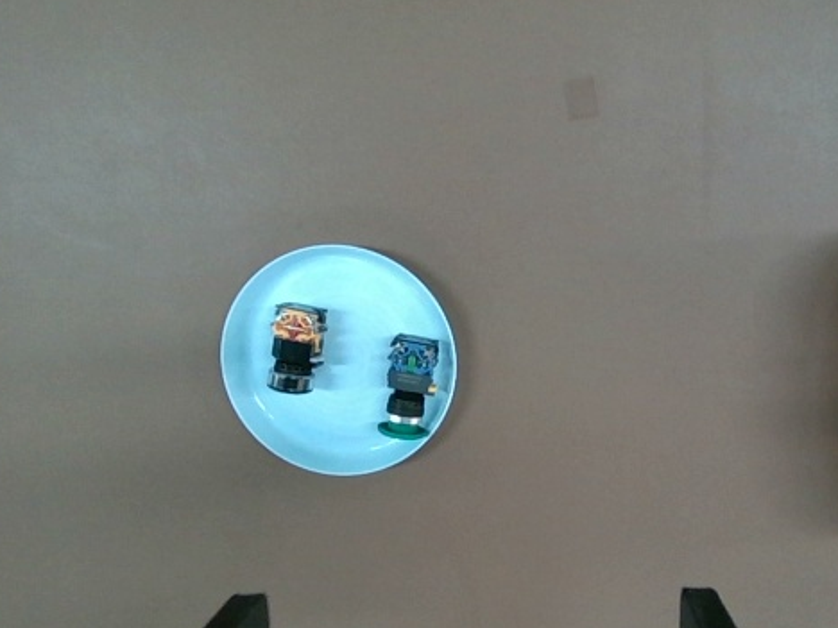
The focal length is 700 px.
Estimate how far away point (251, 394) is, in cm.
55.8
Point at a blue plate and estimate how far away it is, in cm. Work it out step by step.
Position in the image: (324, 432)
Edges: (221, 360), (455, 360)
Size in pixels = 455 - 221 = 234 px
True size ≈ 18.4 cm
Depth = focal length × true size / size in pixels = 700 × 18.4 / 234 = 55.0 cm
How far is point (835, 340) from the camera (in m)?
0.55
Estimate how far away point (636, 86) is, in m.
0.52
